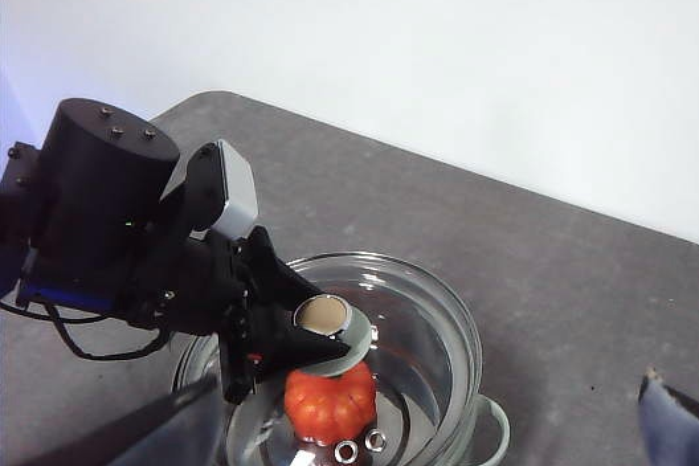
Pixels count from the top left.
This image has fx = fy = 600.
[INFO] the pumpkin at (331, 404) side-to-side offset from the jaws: Left: 82 mm
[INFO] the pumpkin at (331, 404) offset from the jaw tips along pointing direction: 301 mm
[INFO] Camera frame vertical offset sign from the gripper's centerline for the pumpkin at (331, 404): Down
